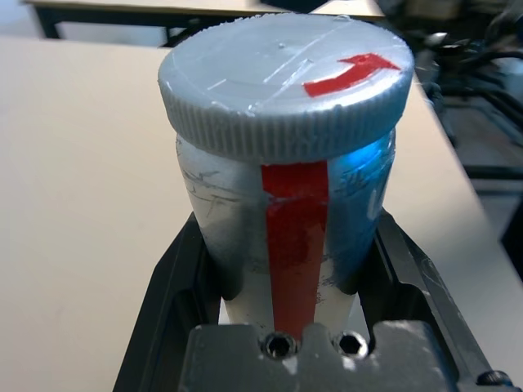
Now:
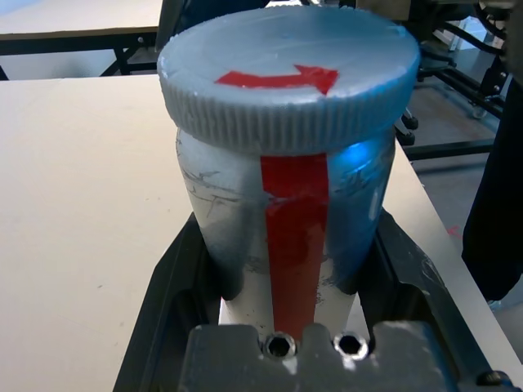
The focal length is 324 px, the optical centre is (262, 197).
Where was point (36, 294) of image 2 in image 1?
[86, 225]
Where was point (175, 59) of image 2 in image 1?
moved
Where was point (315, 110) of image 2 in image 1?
moved
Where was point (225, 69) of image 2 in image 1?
moved
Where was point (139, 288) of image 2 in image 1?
hidden
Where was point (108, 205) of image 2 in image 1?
[156, 159]
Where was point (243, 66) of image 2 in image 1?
moved
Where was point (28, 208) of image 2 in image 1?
[83, 152]
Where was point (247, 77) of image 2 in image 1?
moved
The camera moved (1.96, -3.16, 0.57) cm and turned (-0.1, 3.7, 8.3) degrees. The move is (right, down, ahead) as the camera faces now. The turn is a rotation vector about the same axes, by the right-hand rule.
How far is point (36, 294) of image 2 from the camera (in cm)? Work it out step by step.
In image 1: (86, 225)
Lens distortion: small
Without the rotation = (86, 225) rotated by (0.1, -3.7, -8.3) degrees = (64, 253)
Disparity in y = 253 - 294 = -41 px
Pixels from centre = 253 - 197 = 56 px
Depth = (focal length * move down - pixels from centre * move ahead) / disparity = (324 * (-3.16) - 56 * 0.57) / (-41) = (-1023.84 - 31.92) / (-41) = -1055.76 / (-41) = 25.8 cm
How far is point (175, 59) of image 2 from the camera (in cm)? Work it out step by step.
In image 1: it moved, so can't triangulate
Depth ~ 7.5 cm
